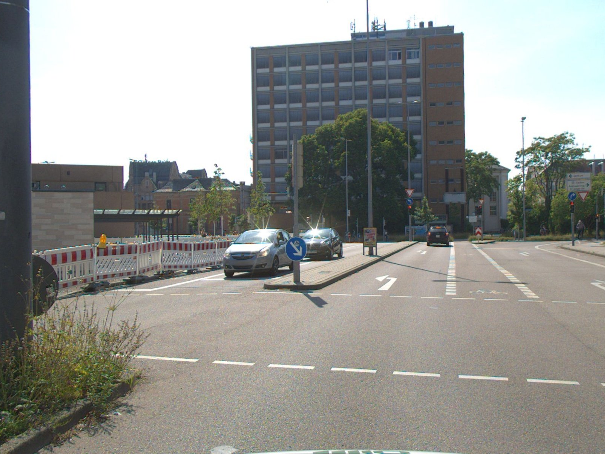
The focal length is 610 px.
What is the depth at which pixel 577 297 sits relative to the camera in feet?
43.8

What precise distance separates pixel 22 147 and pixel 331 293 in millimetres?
9551

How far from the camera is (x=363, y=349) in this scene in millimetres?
7708

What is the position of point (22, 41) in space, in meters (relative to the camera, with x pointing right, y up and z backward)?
(-2.33, 1.48, -5.19)

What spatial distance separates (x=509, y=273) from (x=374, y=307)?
937cm

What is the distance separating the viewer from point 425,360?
717 centimetres

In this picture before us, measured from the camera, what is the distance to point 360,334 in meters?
8.83

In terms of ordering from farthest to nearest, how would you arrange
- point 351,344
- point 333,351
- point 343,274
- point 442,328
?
point 343,274 > point 442,328 > point 351,344 > point 333,351

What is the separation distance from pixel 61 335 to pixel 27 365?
0.32 m

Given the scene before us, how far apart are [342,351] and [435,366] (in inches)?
52.1

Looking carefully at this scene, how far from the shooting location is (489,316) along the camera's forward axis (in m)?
10.3

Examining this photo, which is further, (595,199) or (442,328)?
(595,199)

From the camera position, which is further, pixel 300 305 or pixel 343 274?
pixel 343 274

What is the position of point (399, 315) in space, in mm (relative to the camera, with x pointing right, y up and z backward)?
(1721, -1494, -10753)

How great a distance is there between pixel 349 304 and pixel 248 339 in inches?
157

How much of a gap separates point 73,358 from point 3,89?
2.25 meters

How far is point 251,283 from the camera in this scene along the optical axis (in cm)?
1722

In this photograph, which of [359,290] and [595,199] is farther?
[595,199]

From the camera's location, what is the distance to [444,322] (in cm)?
994

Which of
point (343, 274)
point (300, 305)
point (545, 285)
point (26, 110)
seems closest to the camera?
point (26, 110)

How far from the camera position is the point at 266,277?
18.9 metres

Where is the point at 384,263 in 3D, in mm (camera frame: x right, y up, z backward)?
(3319, -1427, -24568)

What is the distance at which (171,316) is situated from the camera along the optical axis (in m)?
10.6
